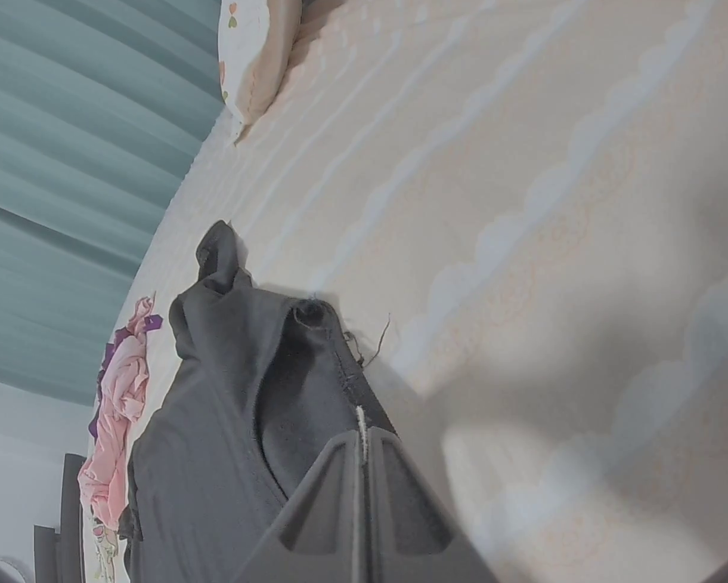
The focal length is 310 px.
<question>Does the spot at pixel (117, 155) sit beyond the 2m mark from the camera?
(A) Yes
(B) No</question>
<answer>B</answer>
<question>The spot at pixel (576, 101) — depth?
(A) 0.11m
(B) 0.23m</question>
<answer>A</answer>
<question>The spot at pixel (488, 228) — depth?
(A) 0.12m
(B) 0.22m</question>
<answer>A</answer>
